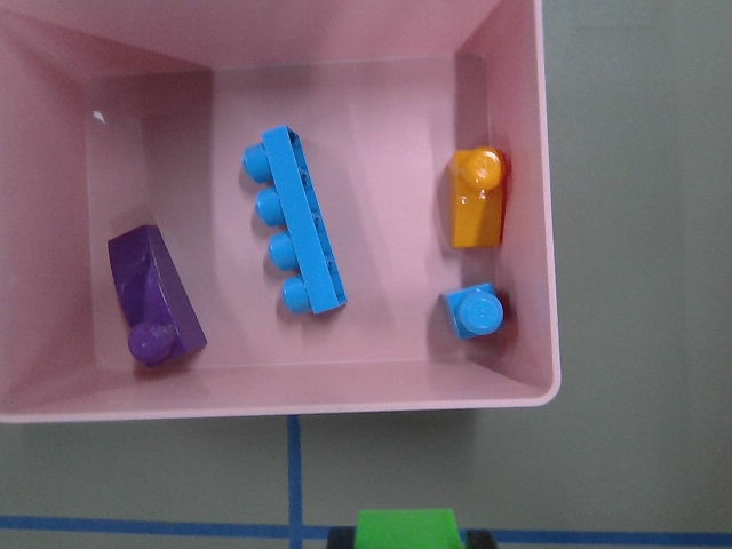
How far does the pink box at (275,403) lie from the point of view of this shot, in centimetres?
about 29.7 cm

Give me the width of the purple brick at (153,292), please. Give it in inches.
about 1.8 in

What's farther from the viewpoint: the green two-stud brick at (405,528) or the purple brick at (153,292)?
the purple brick

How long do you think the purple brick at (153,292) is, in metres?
about 0.097 m

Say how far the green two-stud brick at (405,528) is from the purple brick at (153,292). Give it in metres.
about 0.265 m

